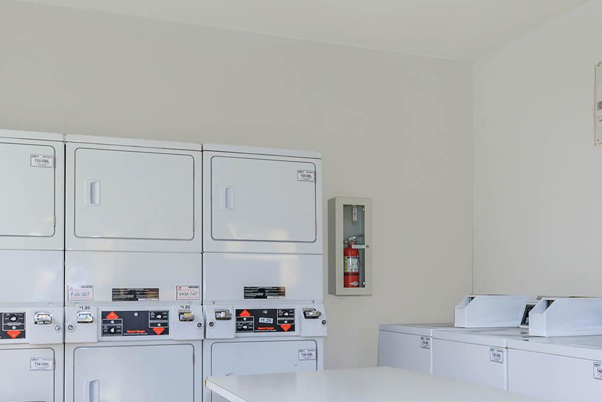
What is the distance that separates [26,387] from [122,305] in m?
0.67

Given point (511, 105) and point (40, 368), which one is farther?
point (511, 105)

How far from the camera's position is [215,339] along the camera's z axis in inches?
163

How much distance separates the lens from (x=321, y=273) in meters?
4.45

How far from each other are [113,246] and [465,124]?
9.22ft

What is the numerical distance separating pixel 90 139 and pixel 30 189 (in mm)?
426

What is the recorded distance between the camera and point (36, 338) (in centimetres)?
385

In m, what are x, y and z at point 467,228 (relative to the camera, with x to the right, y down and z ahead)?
(1.28, 0.22, 5.33)

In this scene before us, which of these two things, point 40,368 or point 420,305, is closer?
point 40,368

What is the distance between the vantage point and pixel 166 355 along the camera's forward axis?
4.06 meters

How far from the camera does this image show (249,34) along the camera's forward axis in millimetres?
4987

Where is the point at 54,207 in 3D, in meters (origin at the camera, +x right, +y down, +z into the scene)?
(-1.35, 0.06, 4.01)

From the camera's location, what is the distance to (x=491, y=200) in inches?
201

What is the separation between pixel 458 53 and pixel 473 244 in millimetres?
1407

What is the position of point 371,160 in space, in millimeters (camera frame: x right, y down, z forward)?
(520, -271, 5159)

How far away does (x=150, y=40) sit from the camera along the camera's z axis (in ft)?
15.7

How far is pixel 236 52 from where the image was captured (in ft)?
16.2

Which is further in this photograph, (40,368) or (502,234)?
(502,234)

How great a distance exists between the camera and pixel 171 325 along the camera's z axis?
4048mm

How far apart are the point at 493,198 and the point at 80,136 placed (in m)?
2.80

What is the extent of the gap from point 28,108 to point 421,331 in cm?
273
